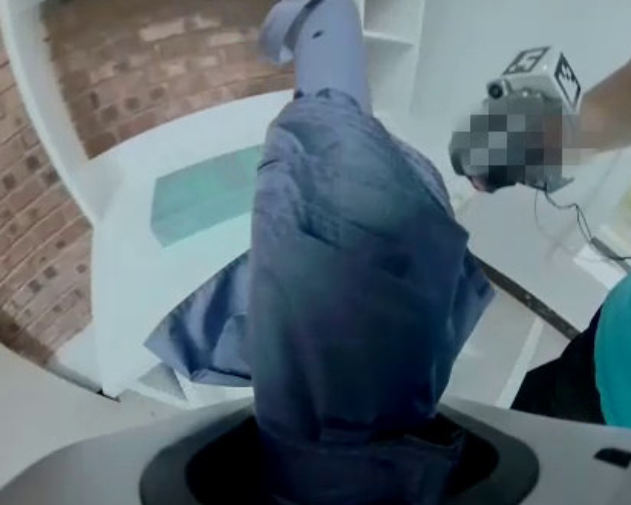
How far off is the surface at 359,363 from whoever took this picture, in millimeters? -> 63 millimeters
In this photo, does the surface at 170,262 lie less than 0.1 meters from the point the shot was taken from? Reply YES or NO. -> NO
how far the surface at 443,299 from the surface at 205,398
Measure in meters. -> 0.336 meters
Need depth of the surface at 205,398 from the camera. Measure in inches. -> 10.6 inches
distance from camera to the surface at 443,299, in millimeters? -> 67 millimeters
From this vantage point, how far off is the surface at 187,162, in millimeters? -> 503 millimeters
